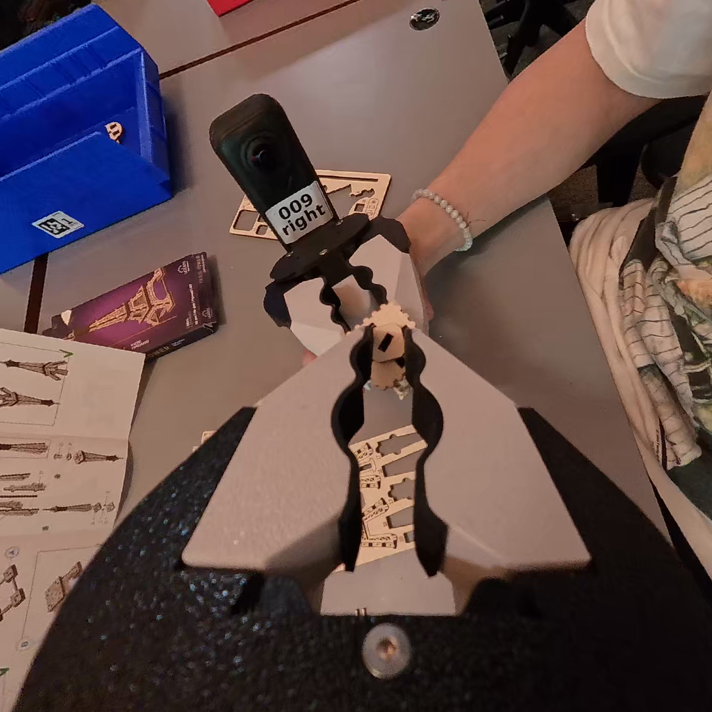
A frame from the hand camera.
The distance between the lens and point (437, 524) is 2.7 in.
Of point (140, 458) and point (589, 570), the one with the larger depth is point (140, 458).
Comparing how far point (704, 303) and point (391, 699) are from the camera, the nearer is point (391, 699).
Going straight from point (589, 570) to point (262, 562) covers 2.0 in.
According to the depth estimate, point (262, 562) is 2.5 in from the camera.
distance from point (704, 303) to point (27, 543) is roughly 21.7 in
